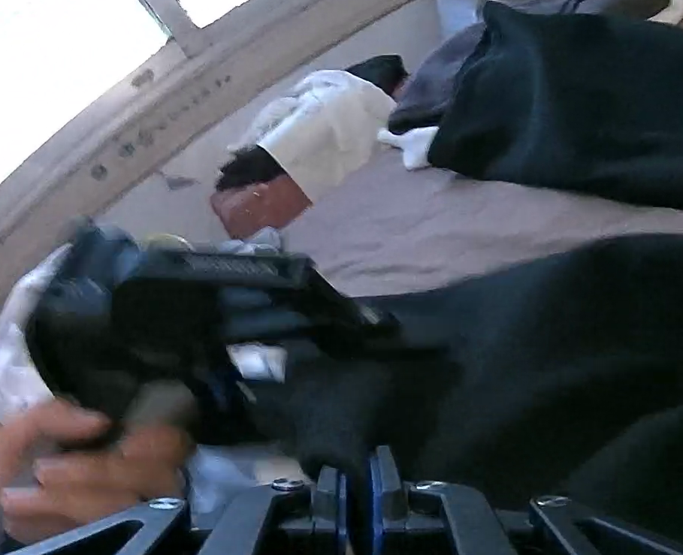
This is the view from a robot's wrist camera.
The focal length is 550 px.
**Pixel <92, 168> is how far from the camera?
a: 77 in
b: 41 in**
b

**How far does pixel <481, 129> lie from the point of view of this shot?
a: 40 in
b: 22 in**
b

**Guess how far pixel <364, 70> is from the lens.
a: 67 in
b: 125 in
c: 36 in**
c

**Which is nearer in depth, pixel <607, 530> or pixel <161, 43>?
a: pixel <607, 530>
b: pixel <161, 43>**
a

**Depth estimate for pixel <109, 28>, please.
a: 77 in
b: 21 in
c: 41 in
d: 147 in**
c

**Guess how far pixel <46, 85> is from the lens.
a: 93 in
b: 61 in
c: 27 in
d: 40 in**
d

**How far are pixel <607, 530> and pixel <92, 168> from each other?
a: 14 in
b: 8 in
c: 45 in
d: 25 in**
c

